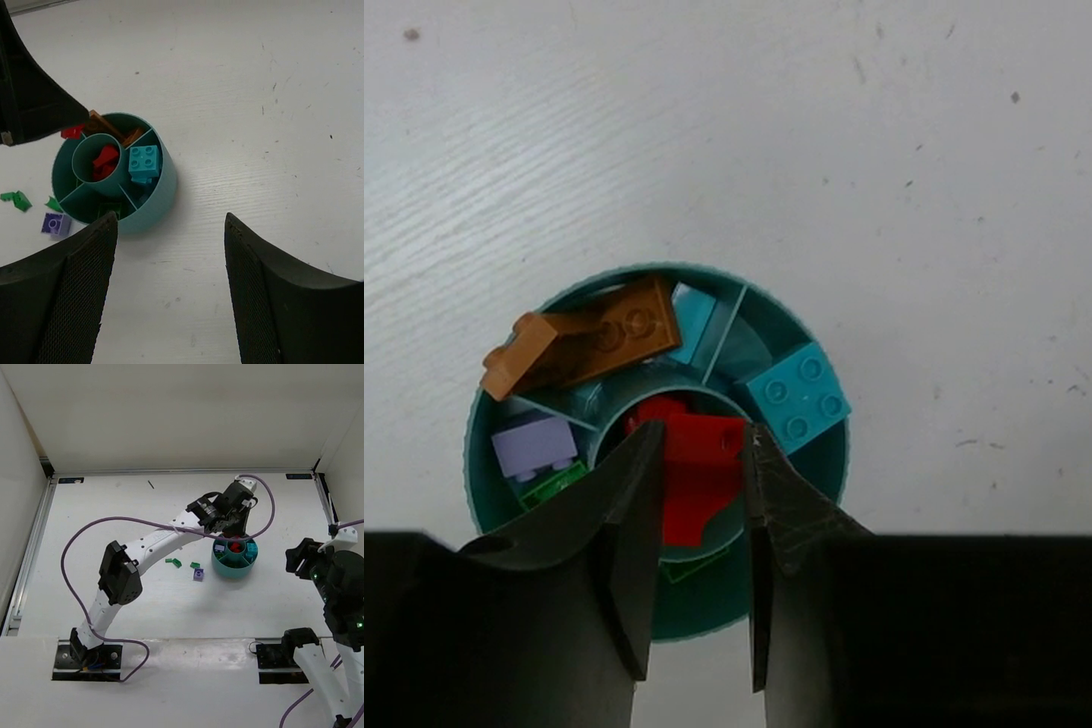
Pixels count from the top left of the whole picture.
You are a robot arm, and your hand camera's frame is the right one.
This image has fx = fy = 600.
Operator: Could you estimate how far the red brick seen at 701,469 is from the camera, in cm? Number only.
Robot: 14.0
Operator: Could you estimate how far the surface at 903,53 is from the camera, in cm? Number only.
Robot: 33.9
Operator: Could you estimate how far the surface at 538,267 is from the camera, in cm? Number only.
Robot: 30.1
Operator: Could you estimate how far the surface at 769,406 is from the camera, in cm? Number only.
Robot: 22.1
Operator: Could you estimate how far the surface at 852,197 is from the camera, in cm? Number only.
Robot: 33.9
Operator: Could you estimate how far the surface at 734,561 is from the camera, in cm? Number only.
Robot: 27.5
